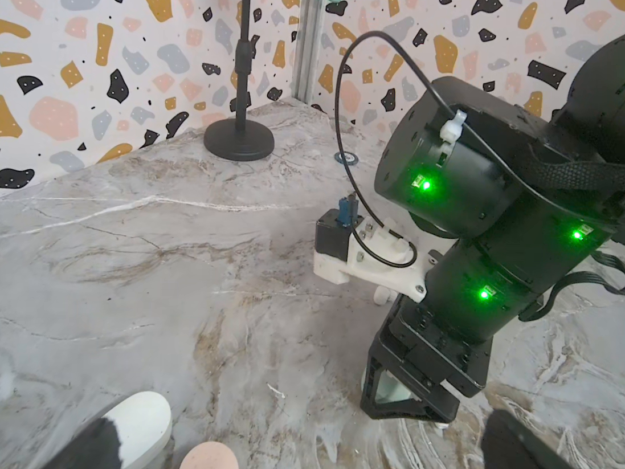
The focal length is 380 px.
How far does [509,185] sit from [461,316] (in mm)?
90

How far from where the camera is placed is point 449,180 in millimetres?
198

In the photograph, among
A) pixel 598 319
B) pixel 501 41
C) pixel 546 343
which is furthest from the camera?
pixel 501 41

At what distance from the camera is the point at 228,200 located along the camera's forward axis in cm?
51.0

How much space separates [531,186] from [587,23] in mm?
509

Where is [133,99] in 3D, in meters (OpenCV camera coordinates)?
(-0.271, -0.190, 0.560)

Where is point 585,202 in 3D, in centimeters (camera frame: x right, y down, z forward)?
(13.6, -1.5, 19.5)

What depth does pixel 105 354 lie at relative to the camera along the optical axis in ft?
1.072

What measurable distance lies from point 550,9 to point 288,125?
1.429ft

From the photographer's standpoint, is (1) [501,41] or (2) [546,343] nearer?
(2) [546,343]

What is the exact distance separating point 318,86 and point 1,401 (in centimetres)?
74.7

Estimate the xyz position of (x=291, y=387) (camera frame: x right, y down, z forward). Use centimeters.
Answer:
(-1.9, 12.3, 33.5)

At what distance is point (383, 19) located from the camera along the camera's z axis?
705mm

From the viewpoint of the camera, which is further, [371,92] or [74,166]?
[371,92]

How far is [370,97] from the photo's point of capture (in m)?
0.785

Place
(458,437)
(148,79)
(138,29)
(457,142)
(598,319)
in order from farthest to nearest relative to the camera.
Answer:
(148,79), (138,29), (598,319), (458,437), (457,142)

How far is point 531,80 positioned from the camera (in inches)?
24.04

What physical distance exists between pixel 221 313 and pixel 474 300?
236 millimetres

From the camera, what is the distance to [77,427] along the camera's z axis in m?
0.282

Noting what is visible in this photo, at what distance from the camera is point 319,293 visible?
1.366 feet

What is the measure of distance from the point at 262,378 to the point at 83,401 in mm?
141

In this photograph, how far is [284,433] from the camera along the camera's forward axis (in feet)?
1.001

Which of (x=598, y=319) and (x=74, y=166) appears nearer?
(x=598, y=319)
